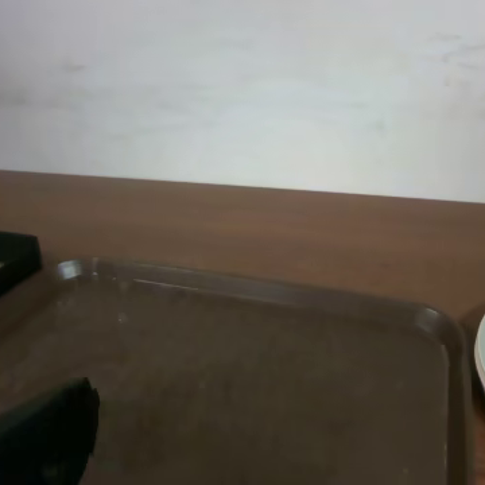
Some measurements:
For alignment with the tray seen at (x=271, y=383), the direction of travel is left.
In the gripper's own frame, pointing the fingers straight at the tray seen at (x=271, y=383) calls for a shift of 1 inch left and 6 inches down.
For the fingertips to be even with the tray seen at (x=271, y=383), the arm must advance 7 inches.
